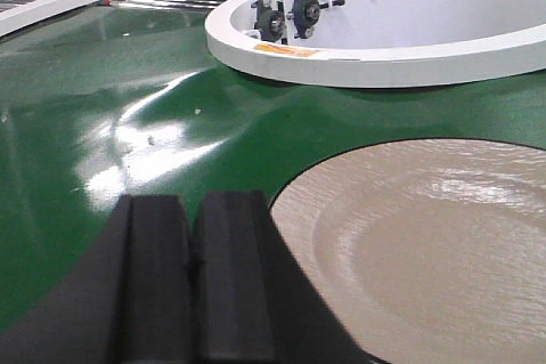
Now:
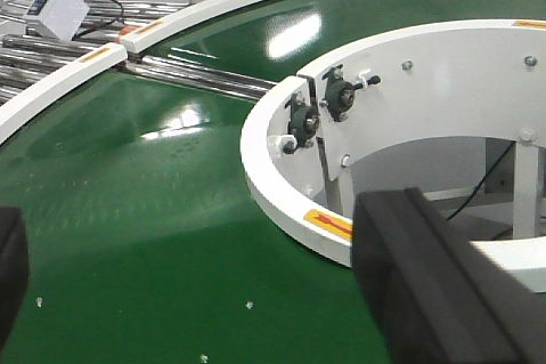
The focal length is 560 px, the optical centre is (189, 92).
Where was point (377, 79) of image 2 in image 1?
[342, 1]
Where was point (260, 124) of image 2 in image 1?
[225, 10]
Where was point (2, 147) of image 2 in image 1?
out of view
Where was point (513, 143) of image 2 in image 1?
hidden
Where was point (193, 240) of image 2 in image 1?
[153, 83]
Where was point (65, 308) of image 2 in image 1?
[26, 123]
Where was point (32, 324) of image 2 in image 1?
out of view
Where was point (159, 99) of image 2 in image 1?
[137, 16]
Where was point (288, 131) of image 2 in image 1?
[254, 28]
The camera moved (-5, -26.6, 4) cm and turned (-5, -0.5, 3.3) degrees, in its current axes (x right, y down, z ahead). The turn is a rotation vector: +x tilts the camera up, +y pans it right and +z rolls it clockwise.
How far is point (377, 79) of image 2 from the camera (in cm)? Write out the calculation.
Same point in image 1: (342, 1)
Lens distortion: small
With the camera's turn undone = (342, 1) rotated by (5, 0.5, -3.3) degrees = (343, -59)
Parallax in y = -59 - 79 = -138 px
Pixels from centre = -59 - 92 = -151 px
Depth = (focal length · move down - pixels from centre · move ahead) / parallax = (560 · (-26.6) - (-151) · 4) / (-138) = (-14896 - (-604)) / (-138) = -14292 / (-138) = 103.6 cm
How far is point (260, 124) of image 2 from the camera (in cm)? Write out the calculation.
Same point in image 1: (225, 10)
Lens distortion: small
With the camera's turn undone = (225, 10) rotated by (5, 0.5, -3.3) degrees = (224, -43)
Parallax in y = -43 - 124 = -167 px
Pixels from centre = -43 - 92 = -135 px
Depth = (focal length · move down - pixels from centre · move ahead) / parallax = (560 · (-26.6) - (-135) · 4) / (-167) = (-14896 - (-540)) / (-167) = -14356 / (-167) = 86.0 cm
